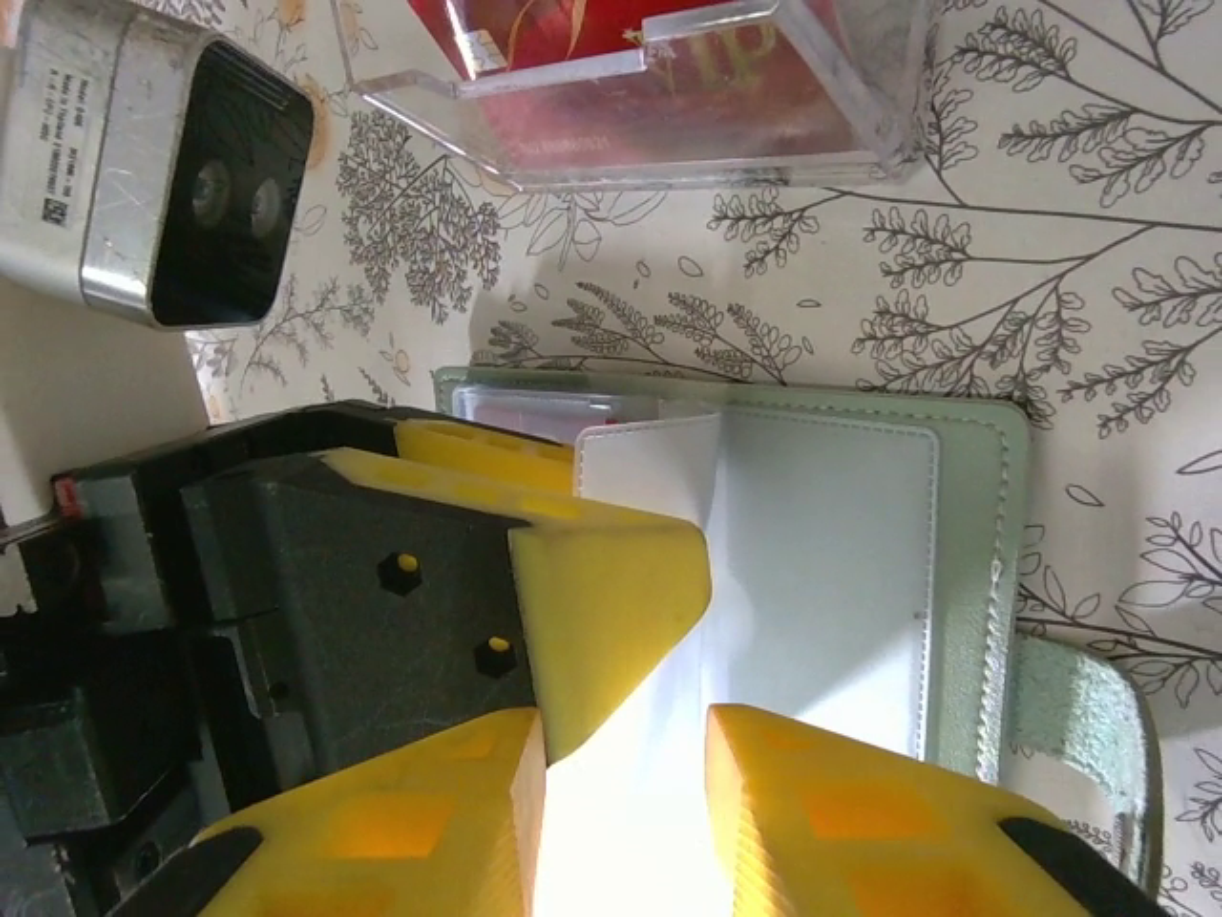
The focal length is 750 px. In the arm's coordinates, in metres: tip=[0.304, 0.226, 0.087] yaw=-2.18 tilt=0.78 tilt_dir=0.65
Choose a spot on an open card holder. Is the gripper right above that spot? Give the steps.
Open card holder: at (841, 554)
Where the gripper would land: (881, 574)
Gap right in the image ≈ -0.009 m
Gap up in the image ≈ 0.002 m
Image right, in the arm's axes = (cos(yaw), sin(yaw)) = (cos(-2.18), sin(-2.18)) = (-0.572, -0.820)
Image up, in the arm's axes = (-sin(yaw), cos(yaw)) = (0.820, -0.572)
Move = gap right * image right + gap up * image up = -0.009 * (-0.572, -0.820) + 0.002 * (0.820, -0.572) = (0.007, 0.006) m
Target = tip + move = (0.304, 0.226) + (0.007, 0.006) = (0.311, 0.232) m
Length of the move = sqrt(0.007^2 + 0.006^2) = 0.009 m
Lined up (within 0.02 m)? 0.009 < 0.02, so yes
